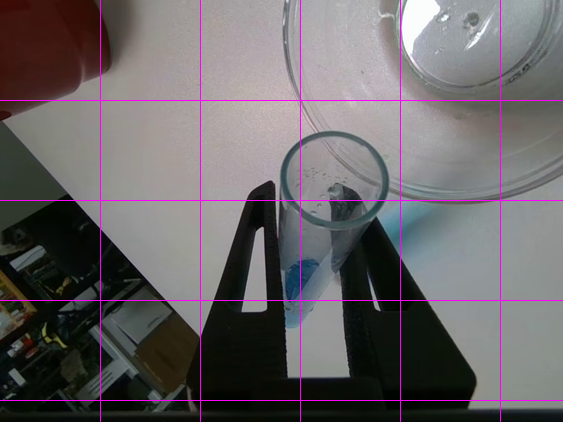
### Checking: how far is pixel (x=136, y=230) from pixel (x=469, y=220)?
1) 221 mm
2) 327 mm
2)

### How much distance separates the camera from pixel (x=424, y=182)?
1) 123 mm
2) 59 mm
1)

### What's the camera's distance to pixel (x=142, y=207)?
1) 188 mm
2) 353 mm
2)

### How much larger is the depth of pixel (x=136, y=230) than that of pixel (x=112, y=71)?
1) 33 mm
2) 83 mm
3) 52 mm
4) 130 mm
4)

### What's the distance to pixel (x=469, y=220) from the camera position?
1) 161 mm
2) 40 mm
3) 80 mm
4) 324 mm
1)

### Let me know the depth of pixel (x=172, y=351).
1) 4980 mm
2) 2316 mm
2)

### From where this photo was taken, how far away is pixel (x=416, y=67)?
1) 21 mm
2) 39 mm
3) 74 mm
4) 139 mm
4)

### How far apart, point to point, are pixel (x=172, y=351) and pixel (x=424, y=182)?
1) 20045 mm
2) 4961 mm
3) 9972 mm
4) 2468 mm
4)

